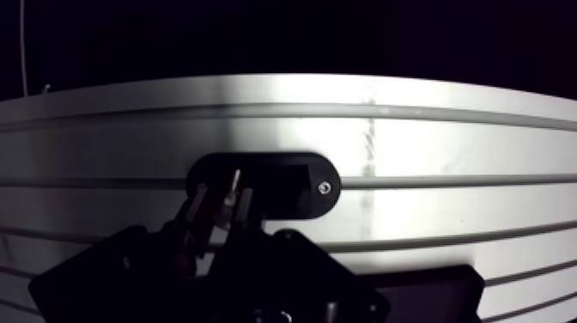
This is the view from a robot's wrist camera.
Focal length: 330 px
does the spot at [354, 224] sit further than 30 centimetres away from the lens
No.
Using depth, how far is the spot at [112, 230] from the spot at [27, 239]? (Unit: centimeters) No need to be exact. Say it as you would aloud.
Eleven centimetres.
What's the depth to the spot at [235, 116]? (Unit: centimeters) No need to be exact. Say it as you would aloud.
Twenty-two centimetres.
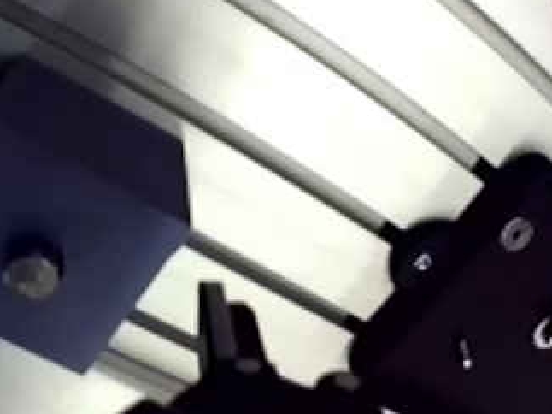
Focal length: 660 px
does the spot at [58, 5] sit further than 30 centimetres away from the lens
No.
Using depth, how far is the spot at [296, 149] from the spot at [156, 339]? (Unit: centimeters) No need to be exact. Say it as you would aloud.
Twelve centimetres.
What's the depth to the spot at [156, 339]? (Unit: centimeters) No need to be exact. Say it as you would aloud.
Thirty-one centimetres.
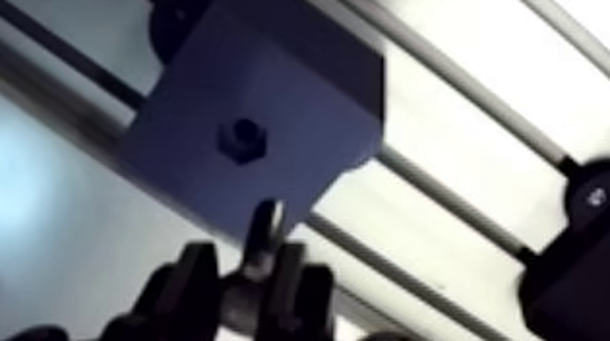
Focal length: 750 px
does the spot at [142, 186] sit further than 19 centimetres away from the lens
Yes.
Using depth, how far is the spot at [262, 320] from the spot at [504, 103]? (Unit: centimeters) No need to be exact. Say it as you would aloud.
Twenty-three centimetres.
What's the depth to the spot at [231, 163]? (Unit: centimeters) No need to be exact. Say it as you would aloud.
Twenty-seven centimetres.
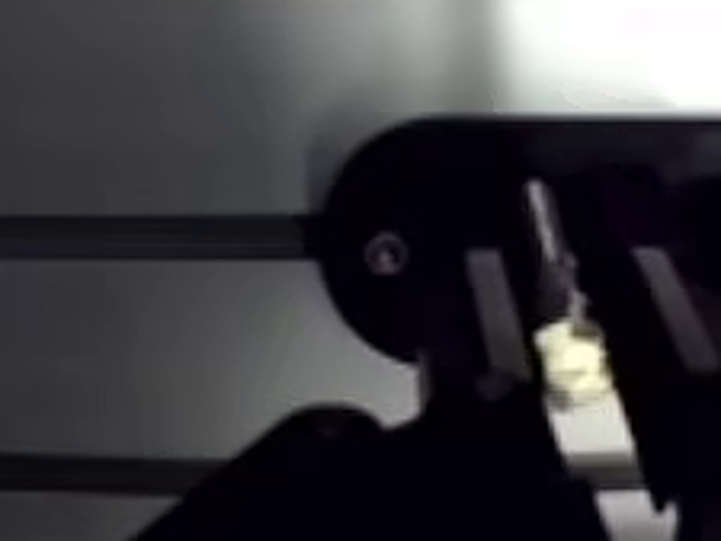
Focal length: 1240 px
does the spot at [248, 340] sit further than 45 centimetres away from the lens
No.
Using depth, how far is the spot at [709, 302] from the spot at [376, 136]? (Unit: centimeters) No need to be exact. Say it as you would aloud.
Seven centimetres.
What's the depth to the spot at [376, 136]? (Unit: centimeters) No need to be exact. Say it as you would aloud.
Twenty-two centimetres.
